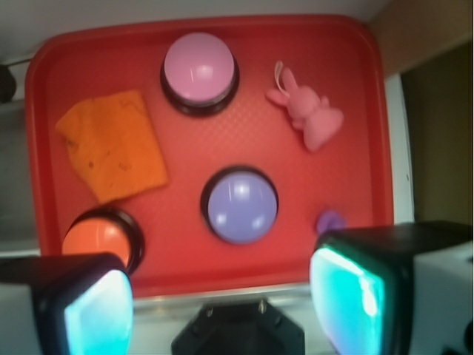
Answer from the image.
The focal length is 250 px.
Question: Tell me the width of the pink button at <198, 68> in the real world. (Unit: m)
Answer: Probably around 0.07 meters.

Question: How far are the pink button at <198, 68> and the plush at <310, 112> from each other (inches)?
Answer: Somewhere around 5 inches.

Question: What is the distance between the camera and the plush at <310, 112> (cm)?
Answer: Depth: 25 centimeters.

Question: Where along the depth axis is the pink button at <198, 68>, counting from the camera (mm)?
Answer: It's 240 millimeters away.

